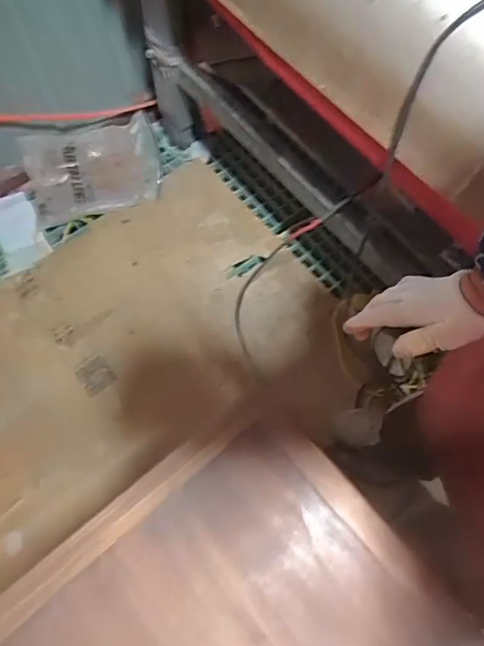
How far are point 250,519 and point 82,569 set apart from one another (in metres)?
0.164

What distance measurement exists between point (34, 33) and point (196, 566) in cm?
113.5

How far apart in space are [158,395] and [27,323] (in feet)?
1.161

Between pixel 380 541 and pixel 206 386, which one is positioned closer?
pixel 380 541

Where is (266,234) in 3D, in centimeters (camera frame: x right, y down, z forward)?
(6.9, -24.0, 129.2)

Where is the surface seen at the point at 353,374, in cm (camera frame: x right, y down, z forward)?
(27.5, 12.8, 114.7)

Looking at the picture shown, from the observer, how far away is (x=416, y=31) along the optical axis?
57.6 centimetres

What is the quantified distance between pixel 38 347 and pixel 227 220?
0.587 m

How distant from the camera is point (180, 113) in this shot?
4.262 ft

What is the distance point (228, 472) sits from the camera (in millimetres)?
474

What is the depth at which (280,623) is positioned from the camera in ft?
1.385

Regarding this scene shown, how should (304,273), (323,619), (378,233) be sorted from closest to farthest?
(323,619) < (378,233) < (304,273)

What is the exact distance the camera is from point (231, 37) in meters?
1.121

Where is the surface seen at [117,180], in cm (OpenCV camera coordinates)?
(-32.6, -37.2, 125.1)

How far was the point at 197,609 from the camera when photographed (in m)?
0.428

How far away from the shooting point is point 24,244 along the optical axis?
1244 mm

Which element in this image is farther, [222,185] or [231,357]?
[222,185]

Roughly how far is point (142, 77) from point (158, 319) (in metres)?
0.662

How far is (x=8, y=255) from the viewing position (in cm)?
123.0

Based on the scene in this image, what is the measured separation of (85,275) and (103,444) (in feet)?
1.347

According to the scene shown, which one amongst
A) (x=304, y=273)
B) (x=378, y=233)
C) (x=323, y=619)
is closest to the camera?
(x=323, y=619)

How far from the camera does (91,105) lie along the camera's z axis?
1.380 metres

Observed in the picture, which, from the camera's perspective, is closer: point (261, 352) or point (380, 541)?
point (380, 541)
